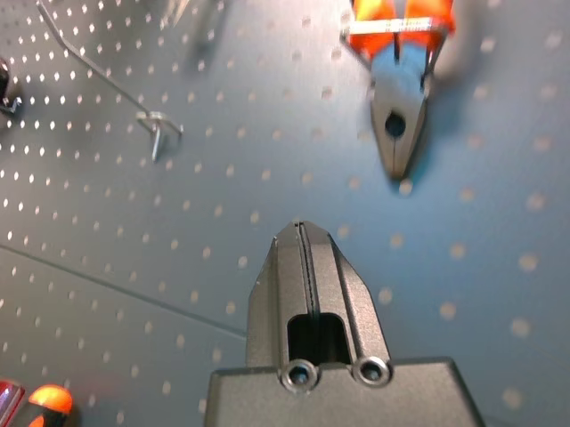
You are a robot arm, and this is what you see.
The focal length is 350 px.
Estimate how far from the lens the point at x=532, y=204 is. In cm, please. 13.6
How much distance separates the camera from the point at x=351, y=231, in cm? 16.2
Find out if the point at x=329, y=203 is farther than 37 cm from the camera Nope.
